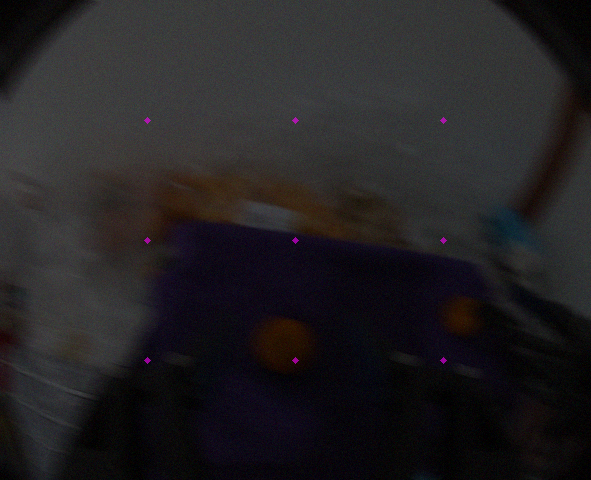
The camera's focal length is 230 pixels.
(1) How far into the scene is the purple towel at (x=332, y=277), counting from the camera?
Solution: About 210 millimeters.
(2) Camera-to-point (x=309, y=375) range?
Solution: About 156 millimeters.
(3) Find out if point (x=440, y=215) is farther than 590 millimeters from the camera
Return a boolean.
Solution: False
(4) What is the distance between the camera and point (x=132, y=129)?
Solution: About 212 millimeters.
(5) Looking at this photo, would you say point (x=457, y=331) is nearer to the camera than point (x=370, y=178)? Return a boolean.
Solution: True
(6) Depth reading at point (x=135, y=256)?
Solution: About 165 millimeters.
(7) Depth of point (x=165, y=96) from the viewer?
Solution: About 192 millimeters.
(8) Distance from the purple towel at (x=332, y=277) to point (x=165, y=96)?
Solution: About 288 millimeters.
